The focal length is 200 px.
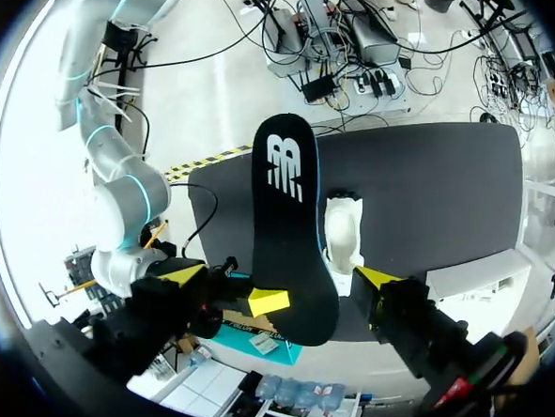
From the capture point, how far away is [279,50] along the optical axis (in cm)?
81.5

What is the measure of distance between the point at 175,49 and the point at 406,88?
2.36 metres

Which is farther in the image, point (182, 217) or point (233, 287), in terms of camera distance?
point (182, 217)

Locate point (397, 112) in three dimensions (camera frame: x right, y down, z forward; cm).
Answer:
(74.0, -58.0, 94.4)

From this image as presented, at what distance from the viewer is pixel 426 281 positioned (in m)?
0.42

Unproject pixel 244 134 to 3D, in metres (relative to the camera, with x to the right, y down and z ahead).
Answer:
(-0.249, -0.555, 1.409)

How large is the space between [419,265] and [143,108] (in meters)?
2.99

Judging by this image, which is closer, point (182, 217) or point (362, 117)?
point (362, 117)

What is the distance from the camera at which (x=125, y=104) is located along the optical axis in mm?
2100

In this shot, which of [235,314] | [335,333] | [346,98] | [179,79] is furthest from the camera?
[179,79]

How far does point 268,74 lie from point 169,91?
4.060 feet

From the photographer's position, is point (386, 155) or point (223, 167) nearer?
point (386, 155)

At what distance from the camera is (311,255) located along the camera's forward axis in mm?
175

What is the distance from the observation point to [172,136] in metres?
1.75

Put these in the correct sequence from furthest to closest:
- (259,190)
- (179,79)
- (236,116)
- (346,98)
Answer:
(179,79) > (236,116) > (346,98) > (259,190)

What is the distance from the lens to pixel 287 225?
0.18 m

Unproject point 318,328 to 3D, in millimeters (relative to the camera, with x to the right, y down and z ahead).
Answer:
(47, 139, 195)

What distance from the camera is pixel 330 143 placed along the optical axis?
1.574 feet

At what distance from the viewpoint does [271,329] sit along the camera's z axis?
2.311 feet

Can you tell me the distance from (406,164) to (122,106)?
367.0 cm

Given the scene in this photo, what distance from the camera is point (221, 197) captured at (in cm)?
66.0

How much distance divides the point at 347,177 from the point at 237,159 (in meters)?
0.34

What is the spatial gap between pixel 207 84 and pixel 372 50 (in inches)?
54.95
